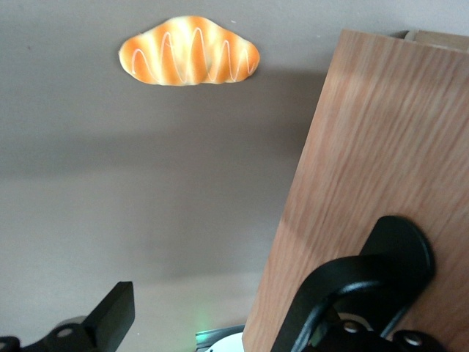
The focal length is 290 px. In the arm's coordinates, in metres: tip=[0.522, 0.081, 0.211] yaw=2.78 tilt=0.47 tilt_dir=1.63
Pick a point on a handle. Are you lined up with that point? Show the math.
Handle: pixel (367, 286)
Spot straight below the gripper: (188, 125)
Gap right in the image ≈ 0.056 m
Gap up in the image ≈ 0.035 m (as if seen from straight overhead; perspective puts the point's pixel below the landing spot)
Image right, in the arm's axes = (cos(yaw), sin(yaw)) = (cos(2.78), sin(2.78)) = (-0.935, 0.354)
Image up, in the arm's axes = (-sin(yaw), cos(yaw)) = (-0.354, -0.935)
Move = gap right × image right + gap up × image up = 0.056 × (-0.935, 0.354) + 0.035 × (-0.354, -0.935) = (-0.065, -0.013) m
New position = tip + move = (0.522, 0.081) + (-0.065, -0.013) = (0.457, 0.068) m
Distance to move = √((-0.065)² + (-0.013)²) = 0.066 m
Lined up (within 0.02 m)? 0.066 ≥ 0.02, so no
